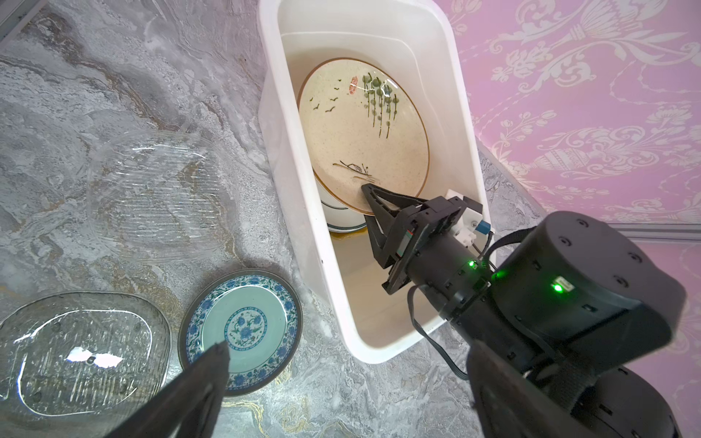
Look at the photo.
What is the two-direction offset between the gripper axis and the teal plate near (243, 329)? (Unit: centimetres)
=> left 13.9 and down 19.3
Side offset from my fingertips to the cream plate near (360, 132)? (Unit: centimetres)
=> right 2.1
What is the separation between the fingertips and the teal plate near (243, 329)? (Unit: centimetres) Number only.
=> 29.5
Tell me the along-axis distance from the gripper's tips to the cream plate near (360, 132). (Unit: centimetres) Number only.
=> 26.0
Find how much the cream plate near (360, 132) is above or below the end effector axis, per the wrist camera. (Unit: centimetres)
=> up 3.5
